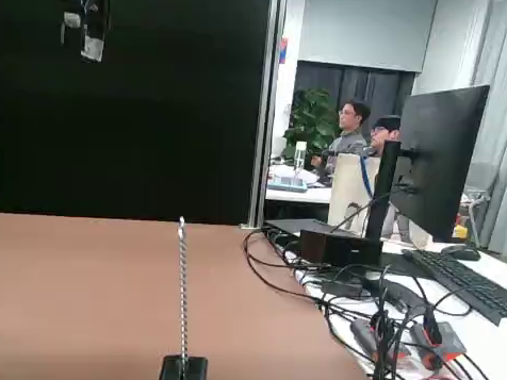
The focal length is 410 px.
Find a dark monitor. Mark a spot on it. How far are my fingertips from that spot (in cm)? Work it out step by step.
Where the fingertips would meet: pixel (187, 379), depth ~ 15.6 cm
Dark monitor: pixel (443, 153), depth ~ 90.5 cm
Forward = object depth - fingertip depth = 90.5 - 15.6 = 74.9 cm
Right of the fingertips ~ 52.4 cm
Down from the fingertips ~ -23.4 cm
Total distance = sqrt(forward**2 + right**2 + down**2) = sqrt(74.9**2 + 52.4**2 + (-23.4)**2) = 94.4 cm
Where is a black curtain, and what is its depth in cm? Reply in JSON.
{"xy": [82, 137], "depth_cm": 123.7}
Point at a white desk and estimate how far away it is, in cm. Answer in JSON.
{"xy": [496, 350], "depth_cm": 70.4}
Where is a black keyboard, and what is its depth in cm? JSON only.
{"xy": [480, 284], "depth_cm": 96.3}
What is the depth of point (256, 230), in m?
1.299
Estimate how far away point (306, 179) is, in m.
2.608
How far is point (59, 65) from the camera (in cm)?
117.5
